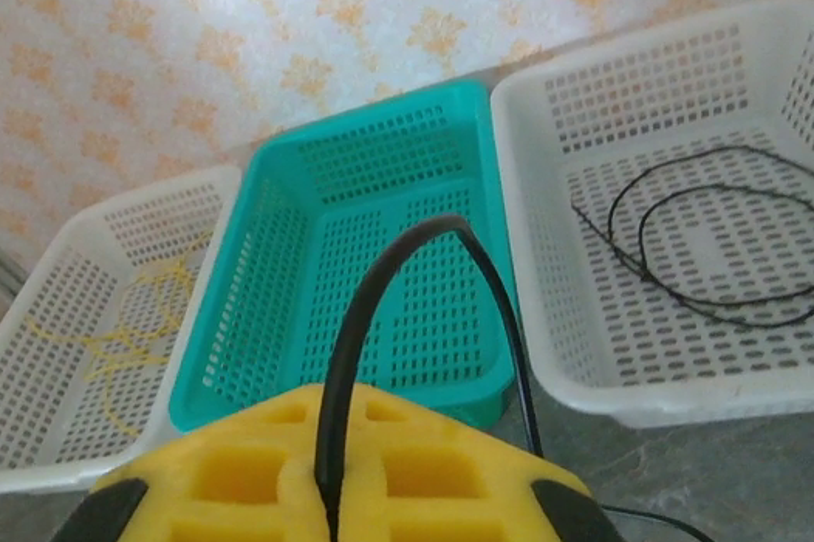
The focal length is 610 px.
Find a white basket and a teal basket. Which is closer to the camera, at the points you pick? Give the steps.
White basket: at (27, 426), depth ≈ 60.5 cm
Teal basket: at (336, 186), depth ≈ 69.2 cm
Compare the depths: 60.5 < 69.2
Closer: white basket
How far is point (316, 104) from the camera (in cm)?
66.0
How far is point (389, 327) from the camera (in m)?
0.550
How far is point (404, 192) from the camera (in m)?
0.672
